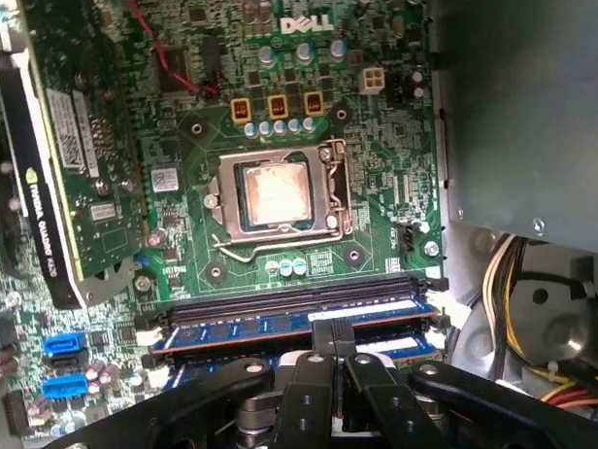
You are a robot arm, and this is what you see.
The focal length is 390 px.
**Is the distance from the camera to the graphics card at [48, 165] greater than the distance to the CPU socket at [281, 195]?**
No.

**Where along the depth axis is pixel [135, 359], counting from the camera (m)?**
0.208 metres.

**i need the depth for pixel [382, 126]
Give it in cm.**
20.3 centimetres.

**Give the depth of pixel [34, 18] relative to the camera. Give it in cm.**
12.5 centimetres.

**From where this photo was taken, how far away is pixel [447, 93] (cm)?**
20.6 centimetres.

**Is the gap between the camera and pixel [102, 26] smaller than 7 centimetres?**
No.

